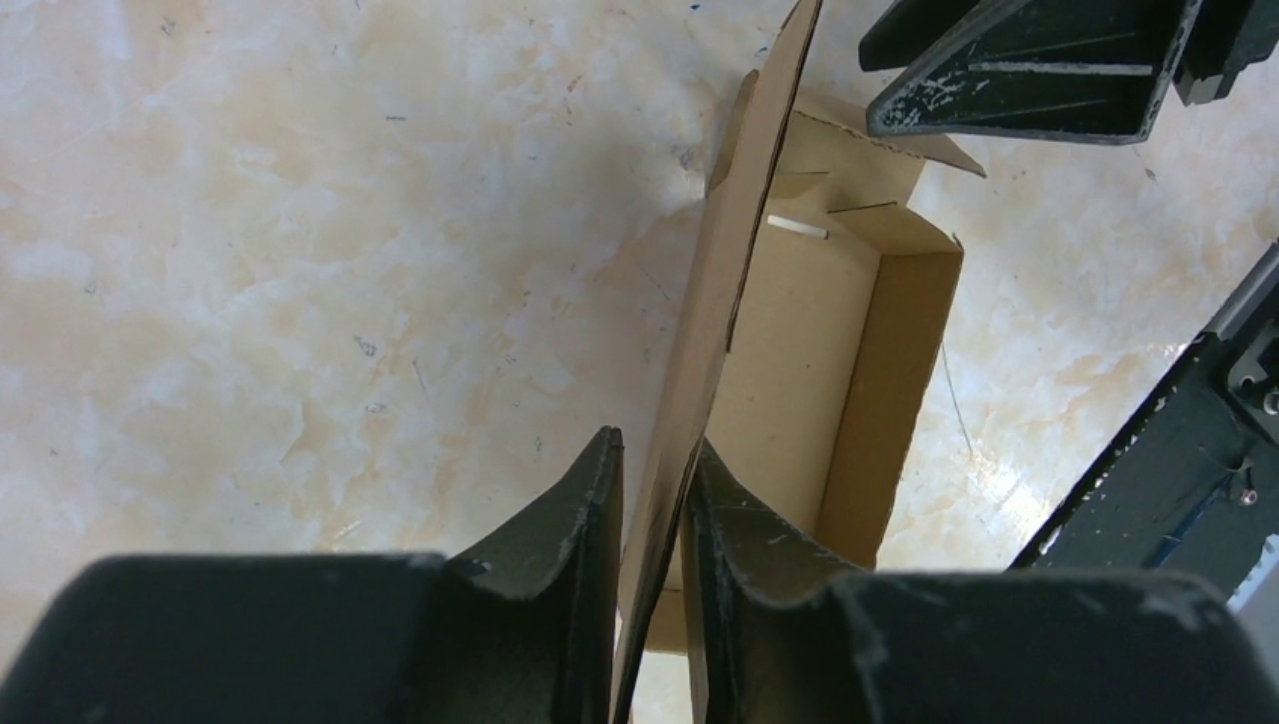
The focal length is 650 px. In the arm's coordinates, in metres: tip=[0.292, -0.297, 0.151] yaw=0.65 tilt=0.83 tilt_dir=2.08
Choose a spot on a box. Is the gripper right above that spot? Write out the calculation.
Box: pixel (824, 278)
Where the gripper would land: (601, 389)
Error right in the image ≈ 0.099 m
Error up in the image ≈ 0.049 m
Image right, in the arm's axes = (cos(yaw), sin(yaw)) = (cos(0.65), sin(0.65)) = (0.796, 0.605)
Image up, in the arm's axes = (-sin(yaw), cos(yaw)) = (-0.605, 0.796)
Move = error right * image right + error up * image up = 0.099 * (0.796, 0.605) + 0.049 * (-0.605, 0.796) = (0.049, 0.099) m
Target = tip + move = (0.292, -0.297) + (0.049, 0.099) = (0.341, -0.198) m
Length of the move = sqrt(0.049^2 + 0.099^2) = 0.110 m
Lined up (within 0.02 m)? 0.110 >= 0.02, so no
